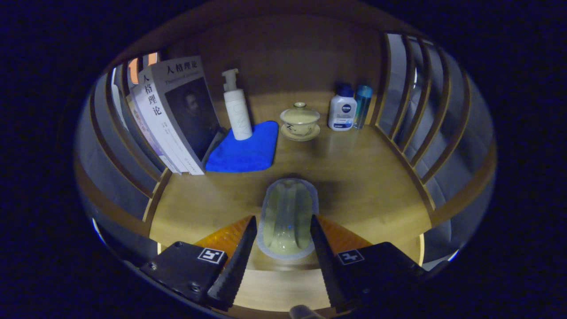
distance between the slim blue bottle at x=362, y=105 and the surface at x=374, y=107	5.8 cm
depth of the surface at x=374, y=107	30.3 cm
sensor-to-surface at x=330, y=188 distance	21.3 cm
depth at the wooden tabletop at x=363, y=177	22.4 cm
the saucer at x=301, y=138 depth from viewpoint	28.8 cm
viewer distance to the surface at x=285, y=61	22.1 cm
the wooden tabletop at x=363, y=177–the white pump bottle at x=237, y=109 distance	28.5 cm
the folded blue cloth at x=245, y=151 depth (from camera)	26.6 cm
